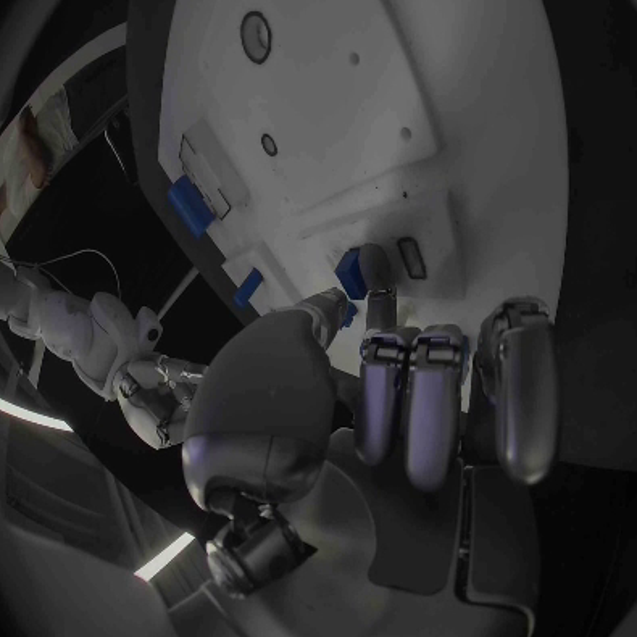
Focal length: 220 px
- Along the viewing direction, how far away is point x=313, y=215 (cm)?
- It's 15.1 cm away.
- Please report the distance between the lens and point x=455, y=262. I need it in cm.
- About 9.3 cm.
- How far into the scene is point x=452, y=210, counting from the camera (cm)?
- The camera is 8.2 cm from point x=452, y=210.
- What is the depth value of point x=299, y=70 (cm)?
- I'd estimate 7.4 cm.
